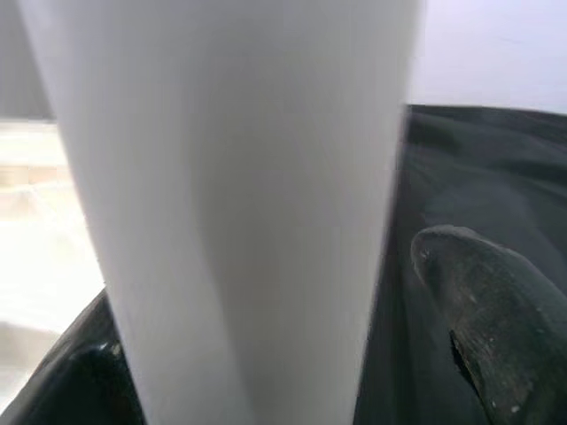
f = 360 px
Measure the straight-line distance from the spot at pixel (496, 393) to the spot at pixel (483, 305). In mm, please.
15 millimeters
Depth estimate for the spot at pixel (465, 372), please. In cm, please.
7.6 centimeters
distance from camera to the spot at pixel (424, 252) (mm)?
88 millimeters
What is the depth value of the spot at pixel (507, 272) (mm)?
68 millimeters
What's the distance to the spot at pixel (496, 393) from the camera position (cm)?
6.5 centimeters
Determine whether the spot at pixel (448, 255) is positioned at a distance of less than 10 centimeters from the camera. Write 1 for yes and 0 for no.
1
